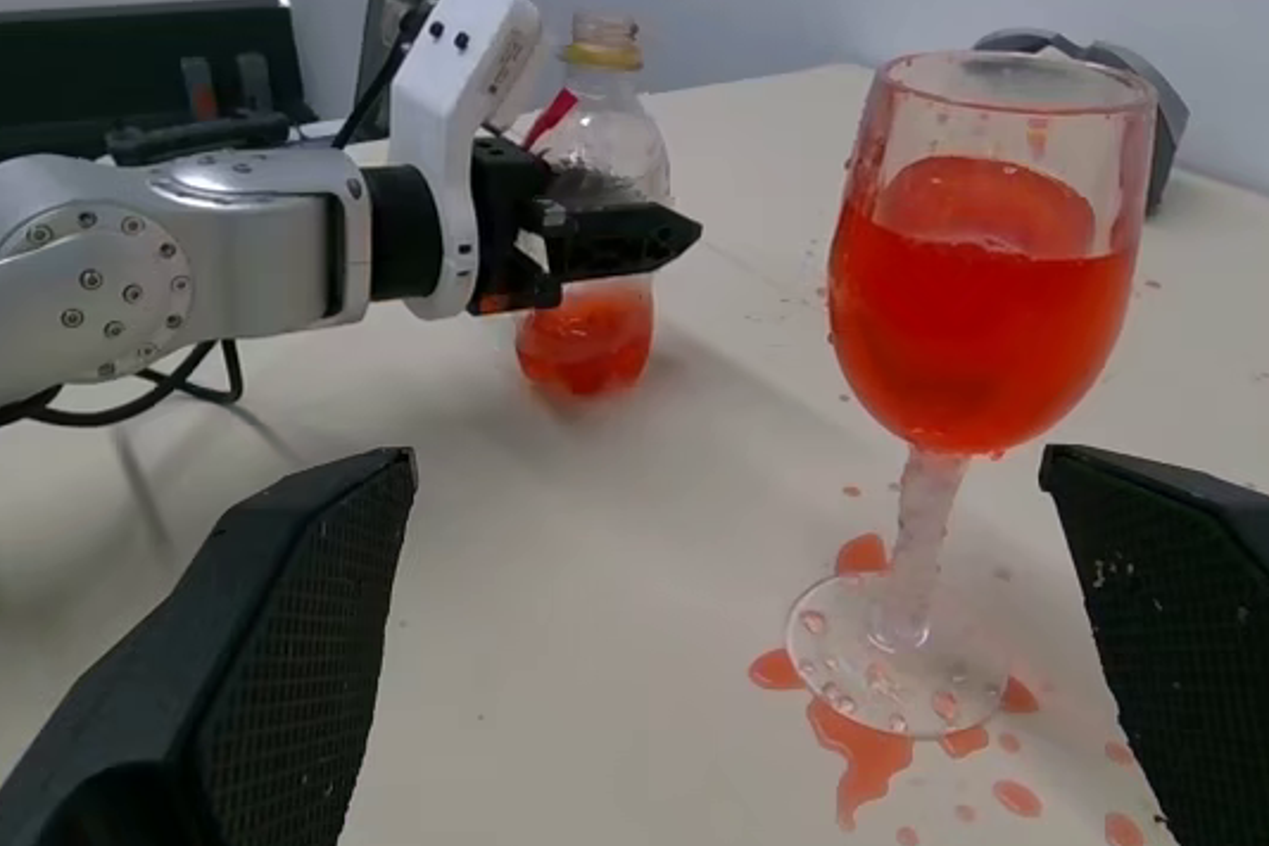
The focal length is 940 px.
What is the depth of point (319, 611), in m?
0.076
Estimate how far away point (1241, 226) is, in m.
0.594
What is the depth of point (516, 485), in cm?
35.1
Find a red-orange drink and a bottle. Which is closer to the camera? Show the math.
Red-orange drink: at (973, 310), depth ≈ 19.3 cm
Bottle: at (588, 345), depth ≈ 38.8 cm
Compare the depths: 19.3 < 38.8
Answer: red-orange drink
